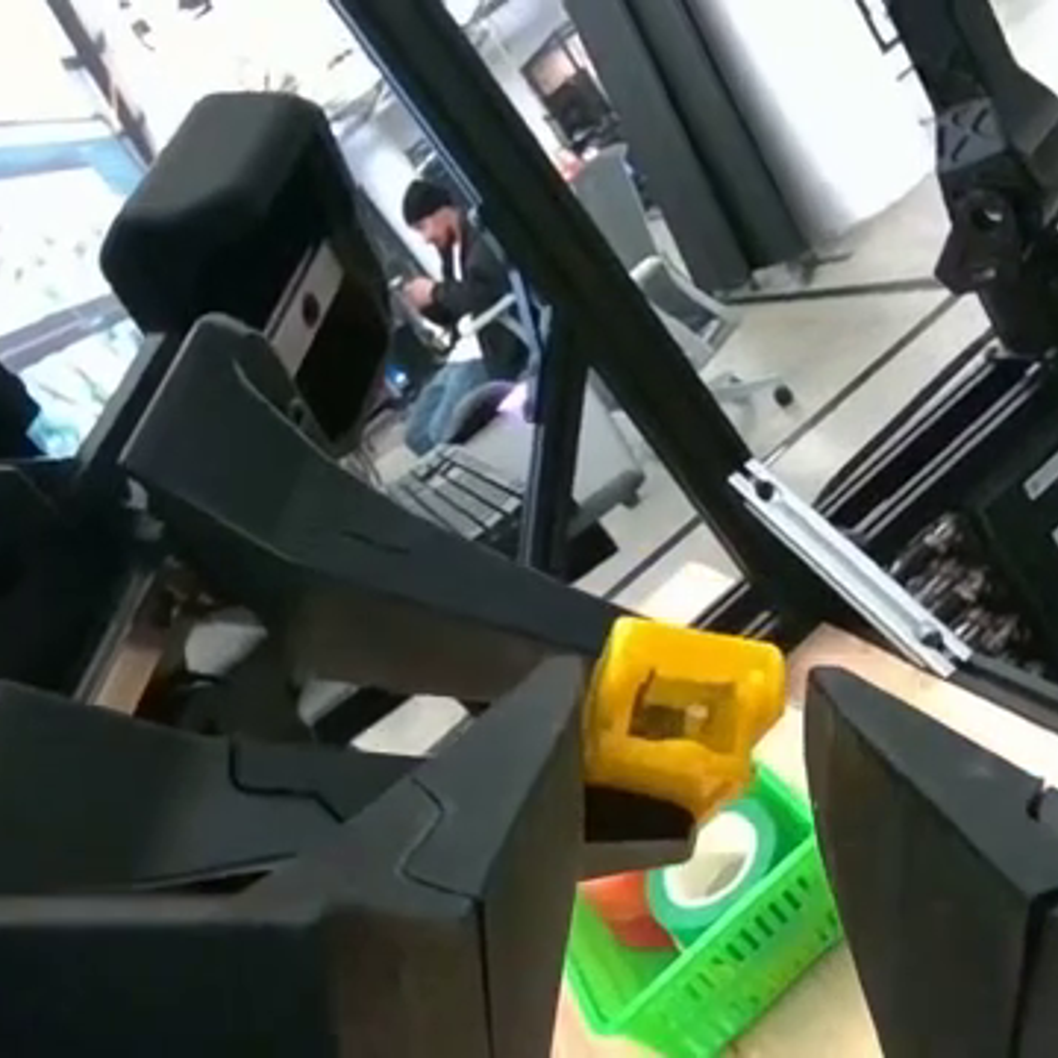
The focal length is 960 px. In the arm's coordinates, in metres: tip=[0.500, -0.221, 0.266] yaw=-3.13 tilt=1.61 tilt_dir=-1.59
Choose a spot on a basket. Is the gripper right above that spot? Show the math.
Basket: pixel (677, 1000)
Spot straight below the gripper: (734, 753)
Gap right in the picture ≈ -0.112 m
Gap up in the picture ≈ 0.187 m, ignoring height (the point only appears below the landing spot because of the viewpoint)
Picture right, in the arm's axes = (cos(yaw), sin(yaw)) = (cos(-3.13), sin(-3.13)) = (-1.000, -0.012)
Picture up, in the arm's axes = (-sin(yaw), cos(yaw)) = (0.012, -1.000)
Move = gap right × picture right + gap up × picture up = -0.112 × (-1.000, -0.012) + 0.187 × (0.012, -1.000) = (0.114, -0.186) m
Goal = tip + move = (0.500, -0.221) + (0.114, -0.186) = (0.614, -0.407) m
Length of the move = √(0.114² + (-0.186)²) = 0.218 m
Lined up (within 0.02 m)? 0.218 ≥ 0.02, so no
